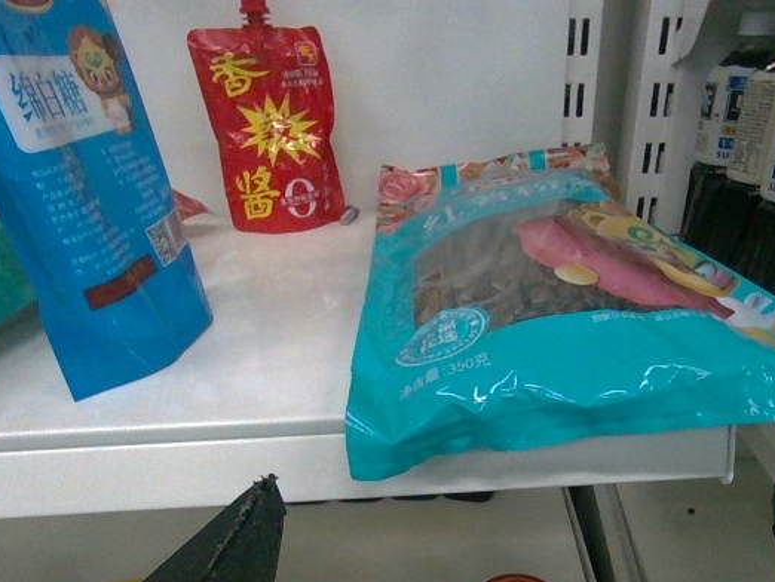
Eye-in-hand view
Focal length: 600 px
the teal snack bag at (x=576, y=319) left or right of hand: right
